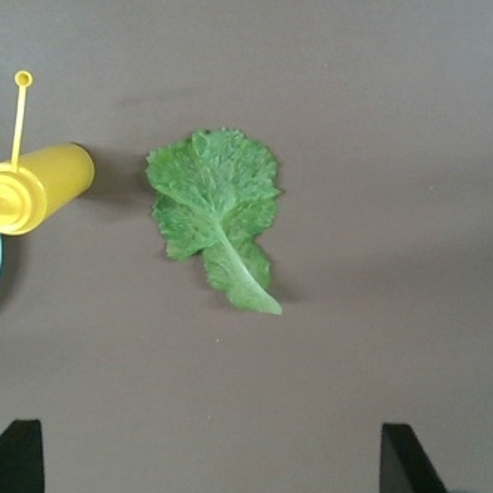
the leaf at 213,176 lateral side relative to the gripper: left
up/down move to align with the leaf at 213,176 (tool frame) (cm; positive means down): -6.5
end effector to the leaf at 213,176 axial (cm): 34.3
